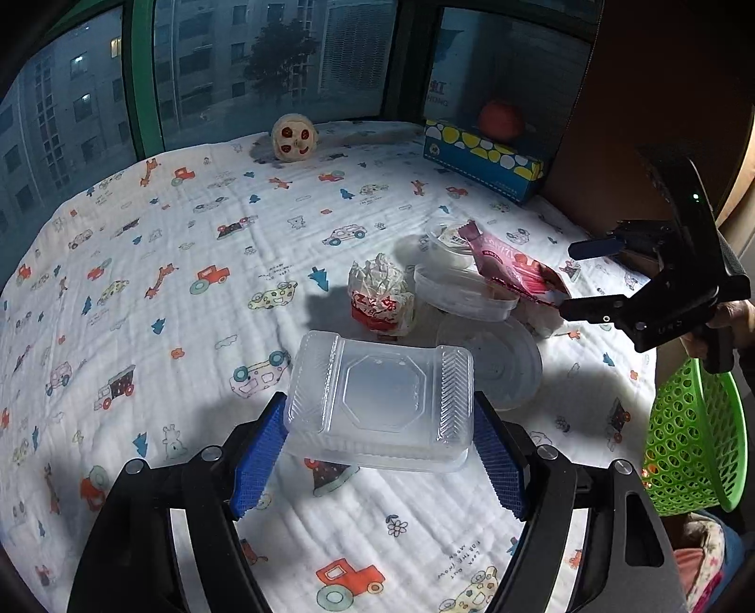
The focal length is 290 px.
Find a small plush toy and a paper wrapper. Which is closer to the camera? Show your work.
Small plush toy: pixel (295, 135), depth ≈ 38.6 cm
Paper wrapper: pixel (381, 296), depth ≈ 20.5 cm
Comparison: 20.5 < 38.6
Closer to the camera: paper wrapper
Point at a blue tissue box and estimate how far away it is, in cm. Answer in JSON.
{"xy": [509, 173], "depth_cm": 39.5}
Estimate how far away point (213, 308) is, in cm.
23.4
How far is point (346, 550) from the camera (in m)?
0.134
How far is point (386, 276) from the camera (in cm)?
20.9
